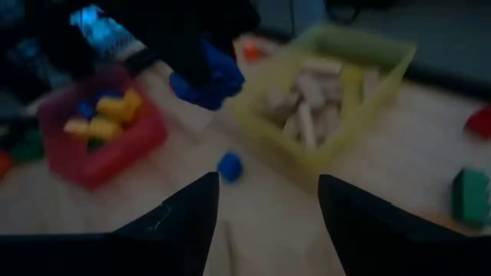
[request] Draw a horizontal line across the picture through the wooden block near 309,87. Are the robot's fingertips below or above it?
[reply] below
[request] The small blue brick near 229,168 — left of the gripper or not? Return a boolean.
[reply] true
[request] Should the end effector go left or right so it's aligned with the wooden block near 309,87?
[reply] right
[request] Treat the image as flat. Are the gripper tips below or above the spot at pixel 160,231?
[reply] above
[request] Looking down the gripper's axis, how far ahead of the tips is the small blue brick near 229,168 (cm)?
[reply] around 21.7 centimetres
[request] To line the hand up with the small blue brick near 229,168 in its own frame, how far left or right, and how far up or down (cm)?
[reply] 3.7 centimetres left; 10.5 centimetres down
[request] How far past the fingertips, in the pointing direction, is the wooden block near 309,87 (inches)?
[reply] around 12.1 inches
